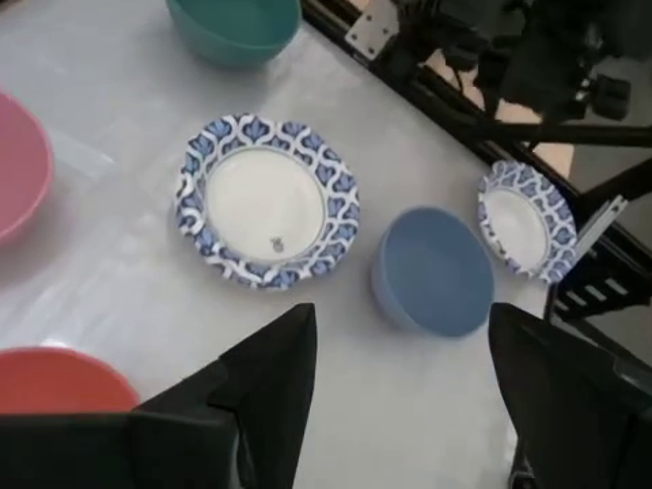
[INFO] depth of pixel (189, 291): 42.5 cm.
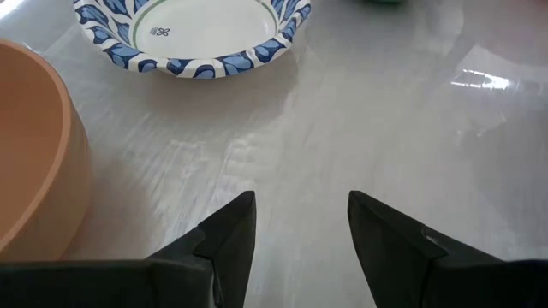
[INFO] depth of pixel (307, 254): 18.1 cm.
